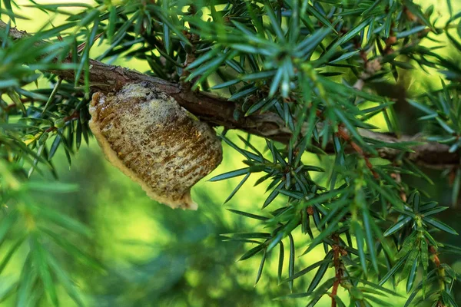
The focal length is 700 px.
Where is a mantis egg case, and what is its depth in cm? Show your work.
Pixel: (155, 142)
Edge pixels: (95, 93), (200, 179)
Apparent size = √((200 − 95)² + (179 − 93)²) = 136 px
Actual size ≈ 2.8 cm
Distance = focal length × actual size ÷ apparent size = 700 × 2.8 ÷ 136 = 14.4 cm
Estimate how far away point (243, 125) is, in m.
0.152
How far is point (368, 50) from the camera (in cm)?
17.1
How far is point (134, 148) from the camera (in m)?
0.144
